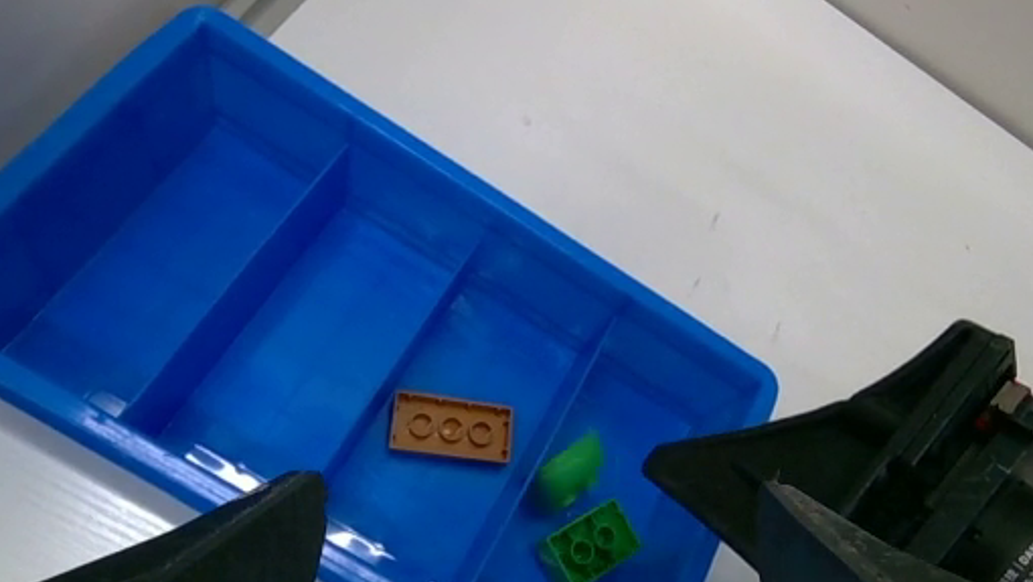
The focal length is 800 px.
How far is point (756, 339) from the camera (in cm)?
52.2
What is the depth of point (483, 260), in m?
0.432
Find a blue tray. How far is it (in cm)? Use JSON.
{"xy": [146, 335], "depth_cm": 39.4}
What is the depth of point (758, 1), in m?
0.628
